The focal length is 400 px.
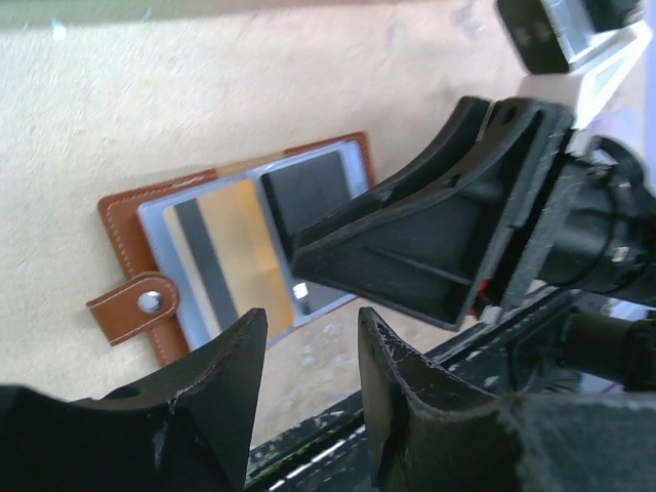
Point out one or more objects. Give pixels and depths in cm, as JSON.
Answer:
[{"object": "dark card", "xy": [308, 190], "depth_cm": 22.5}, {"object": "gold card", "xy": [244, 246], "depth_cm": 20.3}, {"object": "card holder", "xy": [121, 217], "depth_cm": 16.9}]

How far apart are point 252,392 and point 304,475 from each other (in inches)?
7.02

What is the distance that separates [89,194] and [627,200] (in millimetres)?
244

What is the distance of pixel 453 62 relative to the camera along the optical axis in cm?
29.8

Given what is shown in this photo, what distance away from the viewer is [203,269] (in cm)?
18.4

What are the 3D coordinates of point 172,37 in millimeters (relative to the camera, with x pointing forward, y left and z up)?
(188, 76, 101)

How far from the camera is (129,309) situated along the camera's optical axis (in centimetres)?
16.3

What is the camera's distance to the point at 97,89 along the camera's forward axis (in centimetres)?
17.3

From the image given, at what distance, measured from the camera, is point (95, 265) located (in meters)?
0.180

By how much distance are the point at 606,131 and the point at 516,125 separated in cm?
40.0

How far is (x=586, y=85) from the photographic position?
159 mm

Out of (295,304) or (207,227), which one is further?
(295,304)

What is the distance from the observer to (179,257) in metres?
0.175

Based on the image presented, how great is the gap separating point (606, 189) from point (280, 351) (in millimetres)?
190

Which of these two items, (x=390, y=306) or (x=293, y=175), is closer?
(x=390, y=306)

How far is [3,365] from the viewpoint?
165 millimetres

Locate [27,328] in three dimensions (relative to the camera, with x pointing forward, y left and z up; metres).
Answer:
(0.168, 0.130, -0.034)

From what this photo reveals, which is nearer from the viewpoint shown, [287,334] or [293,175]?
[293,175]
